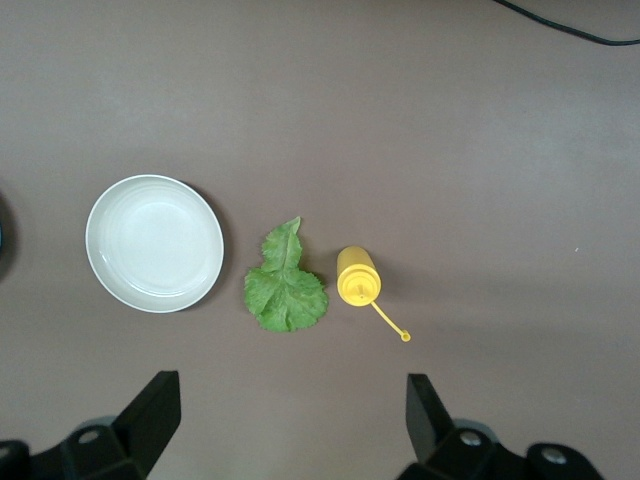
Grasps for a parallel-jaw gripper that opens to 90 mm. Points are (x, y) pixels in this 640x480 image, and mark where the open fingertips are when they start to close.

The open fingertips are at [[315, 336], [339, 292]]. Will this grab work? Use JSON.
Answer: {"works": false, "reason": "finger_hits_object"}

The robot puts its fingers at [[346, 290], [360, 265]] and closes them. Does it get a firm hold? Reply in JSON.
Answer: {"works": false, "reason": "too_narrow"}

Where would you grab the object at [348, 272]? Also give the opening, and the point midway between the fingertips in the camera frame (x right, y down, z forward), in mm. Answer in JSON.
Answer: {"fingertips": [[328, 286], [387, 274]], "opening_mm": 68, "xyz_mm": [40, 44, 438]}

